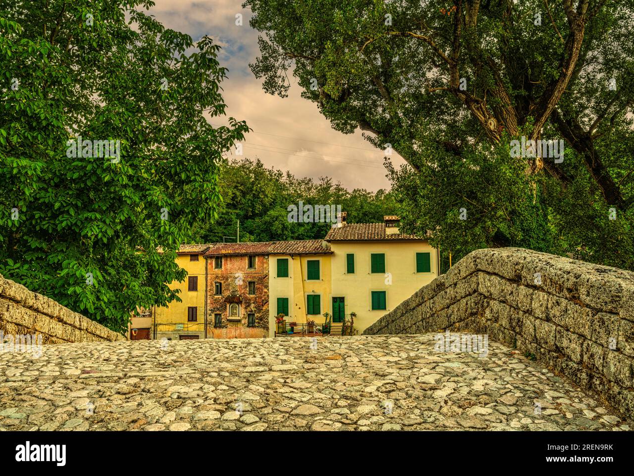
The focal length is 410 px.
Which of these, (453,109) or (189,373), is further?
(453,109)

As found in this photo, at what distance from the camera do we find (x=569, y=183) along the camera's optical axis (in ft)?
42.1

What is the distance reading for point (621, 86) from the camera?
12.3 metres

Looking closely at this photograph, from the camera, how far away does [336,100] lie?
1464 centimetres

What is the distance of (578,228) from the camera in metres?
10.8

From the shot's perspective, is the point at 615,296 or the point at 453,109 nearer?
the point at 615,296

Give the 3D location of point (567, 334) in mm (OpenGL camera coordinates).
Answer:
(2417, -928, -3952)

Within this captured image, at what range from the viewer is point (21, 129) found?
7424mm

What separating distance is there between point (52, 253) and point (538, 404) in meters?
8.35

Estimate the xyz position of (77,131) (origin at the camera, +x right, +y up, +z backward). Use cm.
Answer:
(-552, 245, -936)

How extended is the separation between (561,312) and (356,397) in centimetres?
222

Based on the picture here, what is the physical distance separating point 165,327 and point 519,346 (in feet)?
94.5

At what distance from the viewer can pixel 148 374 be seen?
4.28m

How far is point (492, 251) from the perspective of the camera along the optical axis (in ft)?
19.3

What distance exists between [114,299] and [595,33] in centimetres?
1422

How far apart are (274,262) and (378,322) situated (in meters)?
16.2

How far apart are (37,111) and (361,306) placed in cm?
2141

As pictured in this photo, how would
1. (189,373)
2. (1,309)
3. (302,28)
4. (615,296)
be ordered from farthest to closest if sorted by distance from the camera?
(302,28), (1,309), (189,373), (615,296)

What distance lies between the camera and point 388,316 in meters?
11.4

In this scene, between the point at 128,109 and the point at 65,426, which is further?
the point at 128,109

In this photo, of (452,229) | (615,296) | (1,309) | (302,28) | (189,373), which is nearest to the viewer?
(615,296)

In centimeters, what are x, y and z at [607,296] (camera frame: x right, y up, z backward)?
(244, -49, -344)

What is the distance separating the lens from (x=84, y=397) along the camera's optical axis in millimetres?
3556
